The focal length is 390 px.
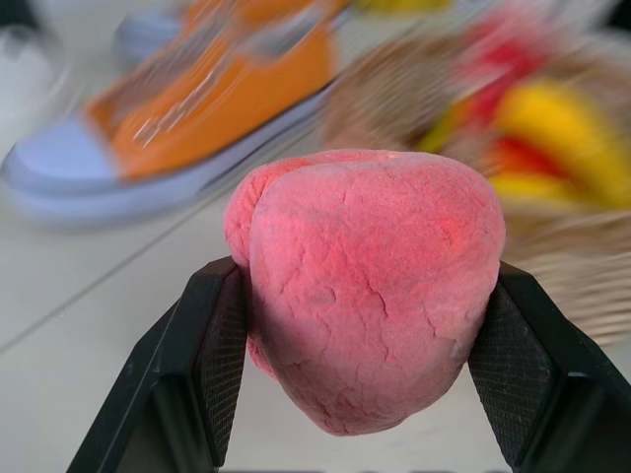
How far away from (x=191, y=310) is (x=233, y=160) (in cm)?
19.8

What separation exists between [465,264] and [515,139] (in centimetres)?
18.1

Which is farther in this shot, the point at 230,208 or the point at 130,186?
the point at 130,186

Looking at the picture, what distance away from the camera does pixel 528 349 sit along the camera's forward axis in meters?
0.066

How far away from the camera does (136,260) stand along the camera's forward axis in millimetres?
221

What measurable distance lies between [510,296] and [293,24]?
0.313m

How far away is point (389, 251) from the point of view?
71 millimetres

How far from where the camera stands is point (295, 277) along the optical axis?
0.073 meters

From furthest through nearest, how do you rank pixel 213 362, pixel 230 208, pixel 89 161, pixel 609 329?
pixel 89 161
pixel 609 329
pixel 230 208
pixel 213 362

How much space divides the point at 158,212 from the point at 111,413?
203mm

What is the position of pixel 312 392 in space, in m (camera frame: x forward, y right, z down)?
(0.080, -0.001, 0.032)

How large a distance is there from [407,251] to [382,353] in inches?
0.77

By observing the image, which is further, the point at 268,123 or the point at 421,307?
the point at 268,123

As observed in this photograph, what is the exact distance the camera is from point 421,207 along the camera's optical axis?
73 millimetres

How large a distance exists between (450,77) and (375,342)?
248mm

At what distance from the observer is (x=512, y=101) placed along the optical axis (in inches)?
9.03

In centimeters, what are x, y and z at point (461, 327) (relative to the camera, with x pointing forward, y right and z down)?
(7.5, 2.8, 1.7)

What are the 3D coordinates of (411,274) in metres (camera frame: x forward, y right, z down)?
(0.071, 0.018, 0.007)

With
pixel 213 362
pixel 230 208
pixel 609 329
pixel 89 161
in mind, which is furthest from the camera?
pixel 89 161

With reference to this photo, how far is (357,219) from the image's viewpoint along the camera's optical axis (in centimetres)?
7.3

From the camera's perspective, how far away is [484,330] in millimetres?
81

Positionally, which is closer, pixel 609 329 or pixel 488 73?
pixel 609 329

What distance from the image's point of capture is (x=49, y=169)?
0.733 feet
